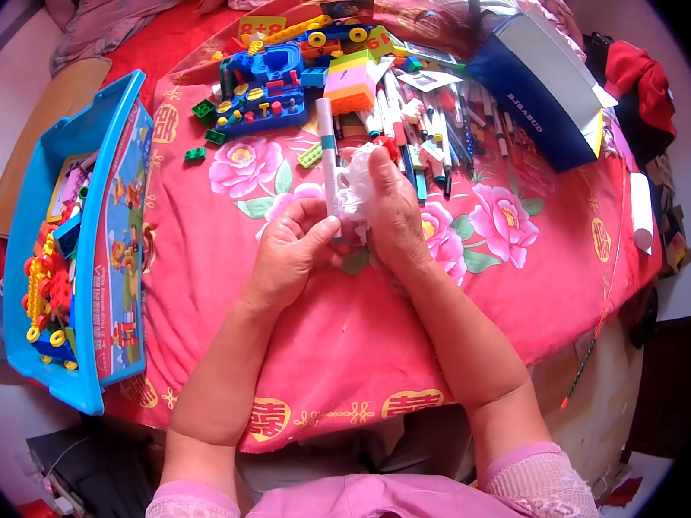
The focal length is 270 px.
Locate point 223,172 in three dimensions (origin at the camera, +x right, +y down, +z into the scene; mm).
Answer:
(-161, -115, 312)

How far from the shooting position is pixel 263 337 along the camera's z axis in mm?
250

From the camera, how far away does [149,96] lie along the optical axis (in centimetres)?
35.1

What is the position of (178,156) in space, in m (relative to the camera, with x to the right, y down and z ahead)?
(-0.240, -0.149, 0.307)

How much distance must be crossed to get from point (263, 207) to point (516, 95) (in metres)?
0.445

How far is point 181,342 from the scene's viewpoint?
267 mm

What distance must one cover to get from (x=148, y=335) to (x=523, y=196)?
0.556 meters

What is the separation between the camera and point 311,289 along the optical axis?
28.6cm

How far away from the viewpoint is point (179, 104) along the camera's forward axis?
311mm

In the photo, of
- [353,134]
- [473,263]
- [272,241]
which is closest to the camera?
[272,241]

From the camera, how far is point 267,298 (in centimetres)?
22.7

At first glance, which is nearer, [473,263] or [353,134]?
[473,263]

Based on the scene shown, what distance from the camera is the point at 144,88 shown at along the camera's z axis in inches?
13.87

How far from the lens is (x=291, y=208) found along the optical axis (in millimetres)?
252

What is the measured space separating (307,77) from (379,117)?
115 mm

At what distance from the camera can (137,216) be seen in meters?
0.264

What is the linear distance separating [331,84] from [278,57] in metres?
0.097

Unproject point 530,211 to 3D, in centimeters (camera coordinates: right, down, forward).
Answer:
(27.0, -6.6, 31.1)

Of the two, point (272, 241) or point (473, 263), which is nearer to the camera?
point (272, 241)

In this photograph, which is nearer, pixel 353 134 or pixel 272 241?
pixel 272 241

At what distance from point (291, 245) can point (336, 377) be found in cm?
14.8

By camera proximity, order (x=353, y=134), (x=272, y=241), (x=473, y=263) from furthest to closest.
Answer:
(x=353, y=134) → (x=473, y=263) → (x=272, y=241)

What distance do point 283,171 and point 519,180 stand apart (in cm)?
34.0
